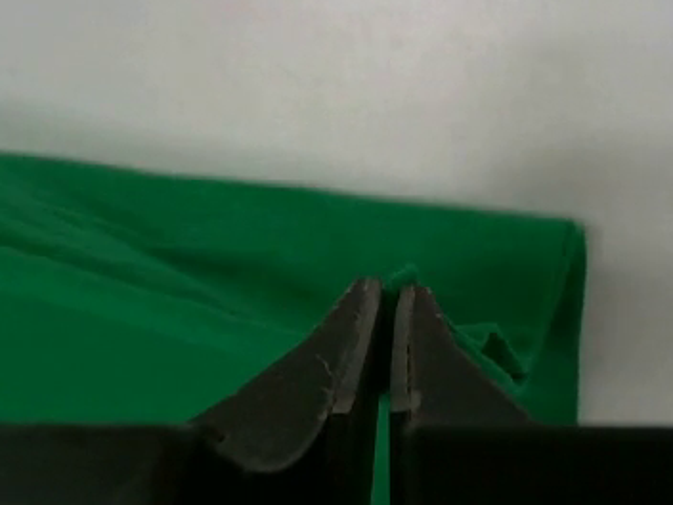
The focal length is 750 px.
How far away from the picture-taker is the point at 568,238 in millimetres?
212

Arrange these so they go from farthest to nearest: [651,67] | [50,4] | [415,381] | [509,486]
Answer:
[50,4] > [651,67] > [415,381] > [509,486]

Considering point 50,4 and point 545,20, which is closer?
point 545,20

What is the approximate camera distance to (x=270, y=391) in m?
0.093

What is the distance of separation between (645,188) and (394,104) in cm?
7.6

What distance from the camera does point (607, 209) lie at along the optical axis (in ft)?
0.689

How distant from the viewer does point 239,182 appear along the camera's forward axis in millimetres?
234

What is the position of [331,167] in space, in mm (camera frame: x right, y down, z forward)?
(-1, -26, 230)

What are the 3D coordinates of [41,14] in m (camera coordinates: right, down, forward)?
(-0.093, -0.075, 0.244)

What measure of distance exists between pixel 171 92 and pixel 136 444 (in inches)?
8.44

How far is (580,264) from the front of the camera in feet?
0.698

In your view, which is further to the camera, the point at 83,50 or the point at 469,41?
the point at 83,50

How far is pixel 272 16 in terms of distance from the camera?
0.222 metres

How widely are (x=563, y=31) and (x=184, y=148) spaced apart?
122 millimetres

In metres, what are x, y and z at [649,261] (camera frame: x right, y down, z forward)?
(0.091, 0.003, 0.211)

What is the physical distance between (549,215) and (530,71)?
0.138 ft

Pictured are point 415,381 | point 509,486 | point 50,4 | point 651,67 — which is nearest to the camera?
point 509,486

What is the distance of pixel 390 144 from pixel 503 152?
0.111 feet

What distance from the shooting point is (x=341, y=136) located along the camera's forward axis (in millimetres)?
227

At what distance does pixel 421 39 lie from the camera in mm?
211

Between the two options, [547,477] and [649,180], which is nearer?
[547,477]

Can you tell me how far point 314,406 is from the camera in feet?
0.288
